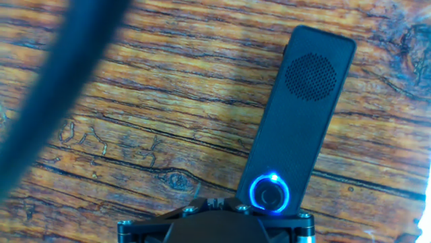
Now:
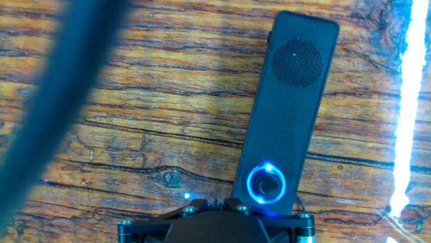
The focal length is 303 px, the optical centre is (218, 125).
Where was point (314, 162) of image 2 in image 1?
[324, 181]
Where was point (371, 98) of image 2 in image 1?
[388, 122]
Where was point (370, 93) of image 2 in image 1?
[386, 116]
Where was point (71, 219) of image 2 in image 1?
[78, 209]
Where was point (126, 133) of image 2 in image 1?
[140, 132]
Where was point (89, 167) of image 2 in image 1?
[101, 161]
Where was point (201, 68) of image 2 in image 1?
[218, 76]
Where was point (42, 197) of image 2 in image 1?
[54, 184]
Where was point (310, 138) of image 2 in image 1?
[318, 152]
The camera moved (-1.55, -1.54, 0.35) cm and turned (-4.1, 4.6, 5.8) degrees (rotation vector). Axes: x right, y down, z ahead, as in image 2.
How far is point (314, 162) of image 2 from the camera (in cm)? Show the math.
In image 1: (324, 181)
Lens distortion: small
Without the rotation = (324, 181) rotated by (4.1, -4.6, -5.8) degrees = (300, 148)
Disparity in x = 300 − 314 = -14 px
Pixels from centre = 300 − 218 = 82 px
Depth = (focal length × move right − pixels from centre × move ahead) / disparity = (303 × (-1.55) − 82 × 0.35) / (-14) = (-469.65 − 28.7) / (-14) = -498.35 / (-14) = 35.6 cm
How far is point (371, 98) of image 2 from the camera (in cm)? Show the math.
In image 1: (388, 122)
Lens distortion: small
Without the rotation = (388, 122) rotated by (4.1, -4.6, -5.8) degrees = (356, 85)
Disparity in x = 356 − 371 = -15 px
Pixels from centre = 356 − 218 = 138 px
Depth = (focal length × move right − pixels from centre × move ahead) / disparity = (303 × (-1.55) − 138 × 0.35) / (-15) = (-469.65 − 48.3) / (-15) = -517.95 / (-15) = 34.5 cm
